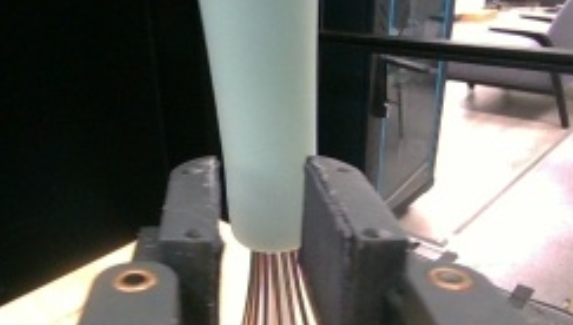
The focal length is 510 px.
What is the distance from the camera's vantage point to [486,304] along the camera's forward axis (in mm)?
69

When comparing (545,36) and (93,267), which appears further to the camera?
(545,36)

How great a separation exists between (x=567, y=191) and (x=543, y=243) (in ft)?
1.537

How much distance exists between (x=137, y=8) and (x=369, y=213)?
1335 millimetres

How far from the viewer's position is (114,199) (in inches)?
54.49

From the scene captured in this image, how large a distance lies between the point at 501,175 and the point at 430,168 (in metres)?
0.334

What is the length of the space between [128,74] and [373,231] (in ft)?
4.384

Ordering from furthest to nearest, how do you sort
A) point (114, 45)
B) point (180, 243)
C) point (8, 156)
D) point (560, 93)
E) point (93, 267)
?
1. point (560, 93)
2. point (114, 45)
3. point (8, 156)
4. point (93, 267)
5. point (180, 243)

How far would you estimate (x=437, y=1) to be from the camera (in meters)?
2.037

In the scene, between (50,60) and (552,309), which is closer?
(50,60)

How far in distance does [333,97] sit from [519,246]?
87.6cm

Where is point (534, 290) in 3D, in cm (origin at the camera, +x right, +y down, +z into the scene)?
(73.1, 38.4, 158.8)

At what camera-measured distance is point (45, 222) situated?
124.7 centimetres

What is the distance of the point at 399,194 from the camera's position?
6.904ft

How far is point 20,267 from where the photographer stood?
1222 millimetres

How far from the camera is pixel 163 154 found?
147.4cm

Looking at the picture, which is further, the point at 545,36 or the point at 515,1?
the point at 515,1

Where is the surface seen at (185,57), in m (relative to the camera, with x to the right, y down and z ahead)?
(-0.281, -0.288, 1.402)

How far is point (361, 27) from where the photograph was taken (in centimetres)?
140.8

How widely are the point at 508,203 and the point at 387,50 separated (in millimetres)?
1220

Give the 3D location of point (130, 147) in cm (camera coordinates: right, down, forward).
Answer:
(-43.0, -4.3, 138.2)

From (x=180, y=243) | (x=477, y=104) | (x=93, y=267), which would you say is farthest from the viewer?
(x=477, y=104)

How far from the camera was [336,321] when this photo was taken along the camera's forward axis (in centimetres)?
8.1
